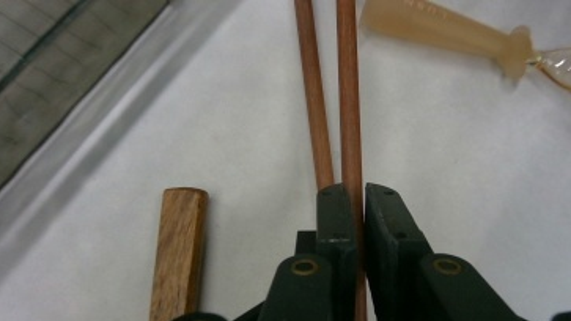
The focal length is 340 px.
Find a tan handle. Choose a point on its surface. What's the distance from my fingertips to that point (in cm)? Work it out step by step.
Where the fingertips would meet: pixel (356, 211), depth: about 11.4 cm
Tan handle: pixel (175, 295), depth: about 12.0 cm
Forward = object depth - fingertip depth = 12.0 - 11.4 = 0.6 cm
Right of the fingertips: about -6.3 cm
Down from the fingertips: about 3.0 cm
Total distance = sqrt(forward^2 + right^2 + down^2) = sqrt(0.6^2 + (-6.3)^2 + 3.0^2) = 7.0 cm
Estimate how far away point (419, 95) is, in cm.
15.6
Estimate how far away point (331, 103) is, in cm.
15.2
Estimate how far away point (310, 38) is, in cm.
15.4
